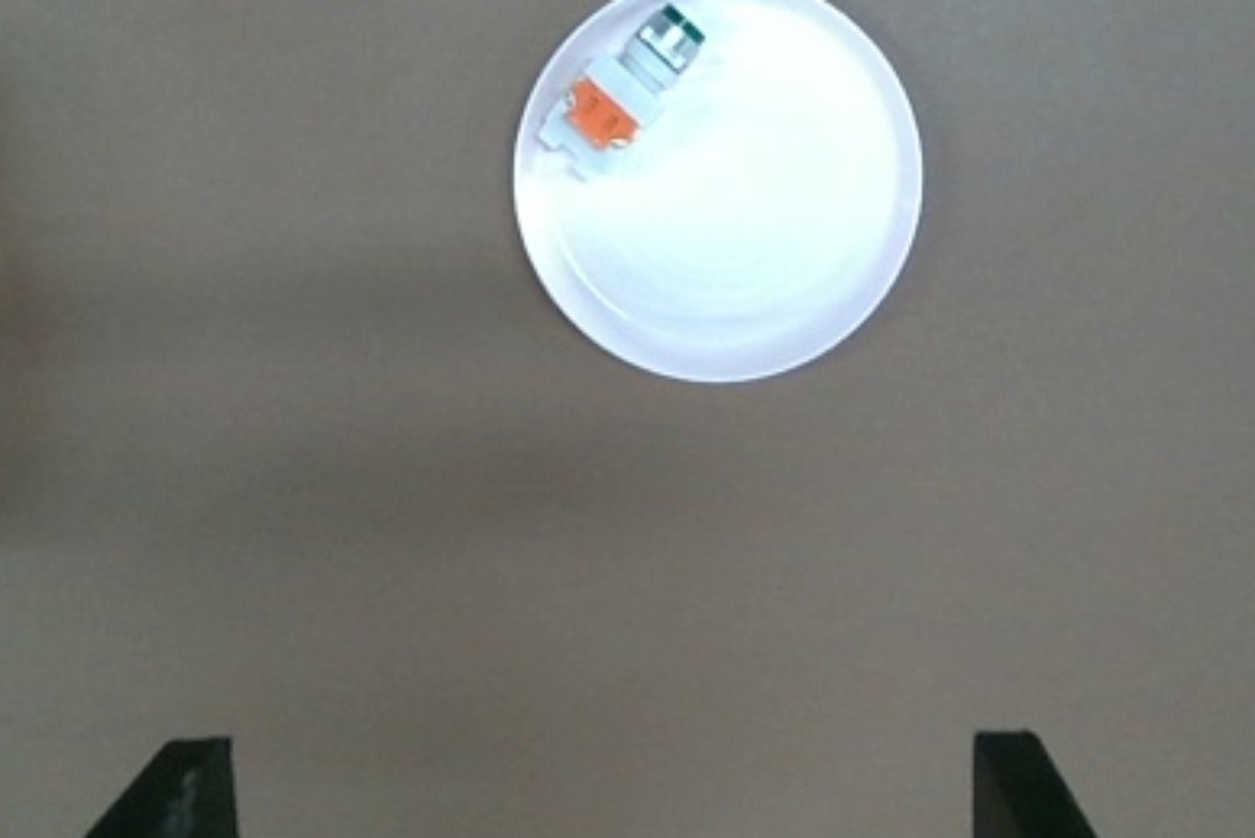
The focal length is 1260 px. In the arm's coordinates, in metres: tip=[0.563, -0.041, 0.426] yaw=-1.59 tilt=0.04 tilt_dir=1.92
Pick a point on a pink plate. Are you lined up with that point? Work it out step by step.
Pink plate: at (777, 247)
Going straight down, the gripper lands at: (691, 309)
Gap right in the picture ≈ 0.040 m
Gap up in the picture ≈ 0.029 m
Picture right, in the arm's axes = (cos(yaw), sin(yaw)) = (cos(-1.59), sin(-1.59)) = (-0.019, -1.000)
Picture up, in the arm's axes = (-sin(yaw), cos(yaw)) = (1.000, -0.019)
Move = gap right × picture right + gap up × picture up = 0.040 × (-0.019, -1.000) + 0.029 × (1.000, -0.019) = (0.028, -0.041) m
Goal = tip + move = (0.563, -0.041) + (0.028, -0.041) = (0.591, -0.082) m
Length of the move = √(0.028² + (-0.041)²) = 0.050 m
Lined up (within 0.02 m)? 0.050 ≥ 0.02, so no
